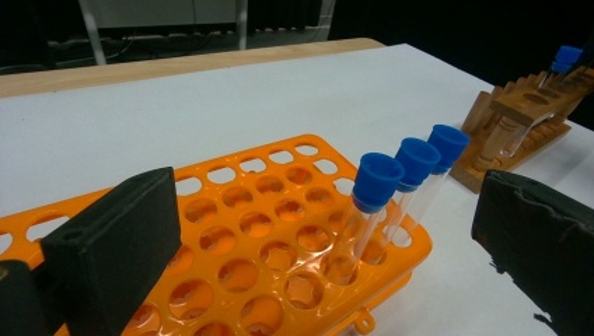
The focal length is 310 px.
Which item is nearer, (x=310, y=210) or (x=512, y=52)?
(x=310, y=210)

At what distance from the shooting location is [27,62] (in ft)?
4.439

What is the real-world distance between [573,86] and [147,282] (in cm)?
42.4

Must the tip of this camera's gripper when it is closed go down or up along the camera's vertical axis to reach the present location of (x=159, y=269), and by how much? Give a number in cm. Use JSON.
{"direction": "down", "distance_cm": 1.8}

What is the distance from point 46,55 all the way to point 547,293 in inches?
69.02

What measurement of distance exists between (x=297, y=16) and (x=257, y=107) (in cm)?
235.6

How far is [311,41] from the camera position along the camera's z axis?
2361 mm

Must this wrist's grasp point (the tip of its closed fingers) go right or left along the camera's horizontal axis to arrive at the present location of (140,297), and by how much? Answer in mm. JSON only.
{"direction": "left", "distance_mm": 46}

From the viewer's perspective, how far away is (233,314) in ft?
0.426

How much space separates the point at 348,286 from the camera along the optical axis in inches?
5.83

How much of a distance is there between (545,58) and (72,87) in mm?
1089

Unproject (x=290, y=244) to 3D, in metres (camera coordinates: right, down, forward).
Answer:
(-0.003, 0.040, 0.163)

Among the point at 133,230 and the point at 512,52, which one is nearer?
the point at 133,230

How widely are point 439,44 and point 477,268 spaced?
1074mm

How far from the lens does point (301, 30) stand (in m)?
2.525

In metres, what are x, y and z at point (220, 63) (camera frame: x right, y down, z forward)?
(-0.119, -0.163, 0.472)

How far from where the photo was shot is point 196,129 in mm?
304

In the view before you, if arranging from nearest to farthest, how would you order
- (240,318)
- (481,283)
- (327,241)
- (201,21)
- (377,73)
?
(240,318), (327,241), (481,283), (377,73), (201,21)

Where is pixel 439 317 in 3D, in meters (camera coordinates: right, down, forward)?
(0.091, 0.095, 0.194)

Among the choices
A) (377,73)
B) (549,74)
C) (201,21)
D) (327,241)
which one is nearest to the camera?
(327,241)

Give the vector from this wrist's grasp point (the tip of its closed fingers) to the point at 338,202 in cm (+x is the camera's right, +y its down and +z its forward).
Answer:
(1.6, 1.4, 7.8)

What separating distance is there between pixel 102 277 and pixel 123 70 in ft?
1.414

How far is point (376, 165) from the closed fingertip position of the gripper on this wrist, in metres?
0.022

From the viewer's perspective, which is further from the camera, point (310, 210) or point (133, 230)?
point (310, 210)

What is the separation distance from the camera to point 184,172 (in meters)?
0.189

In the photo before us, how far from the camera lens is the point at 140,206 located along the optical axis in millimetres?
69

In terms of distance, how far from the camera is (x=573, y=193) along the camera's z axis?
31.9 cm
